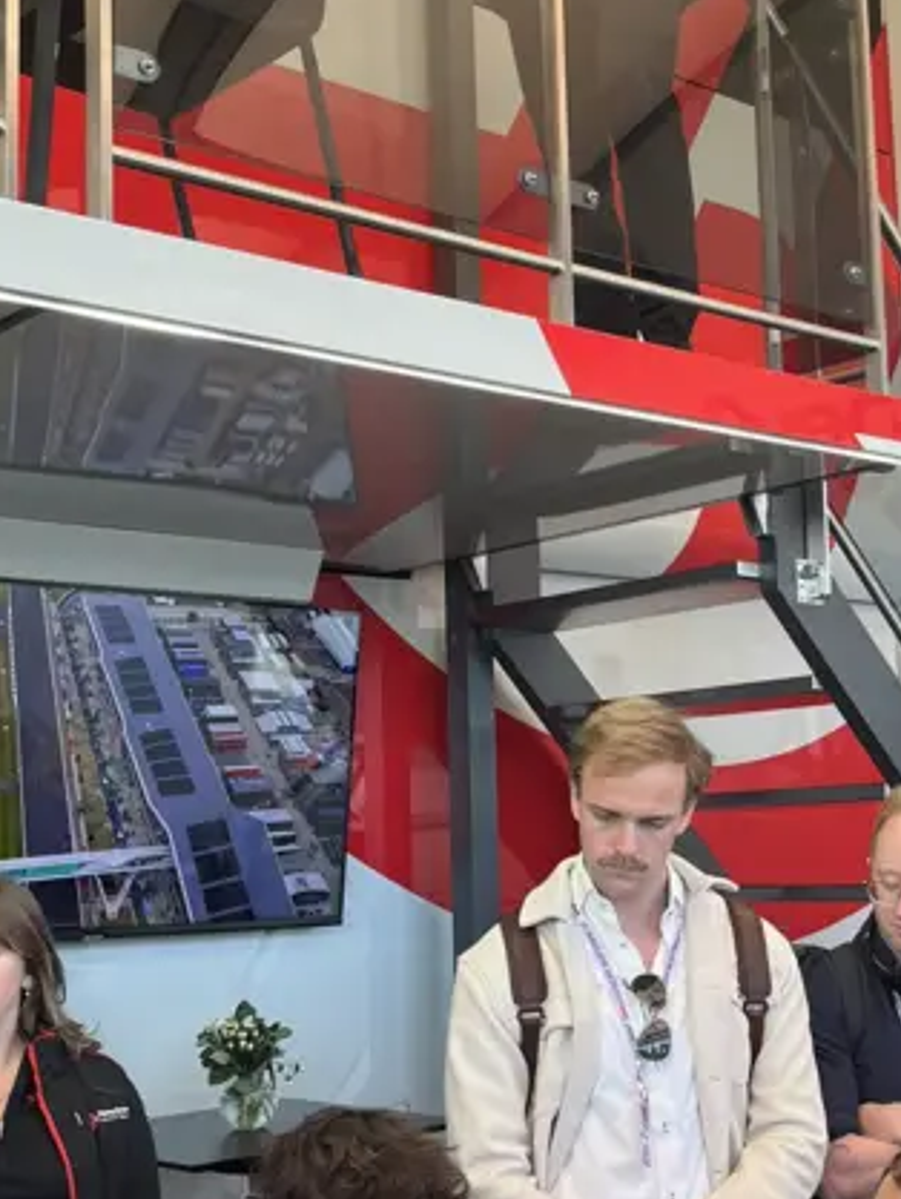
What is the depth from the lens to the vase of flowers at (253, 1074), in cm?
414.8
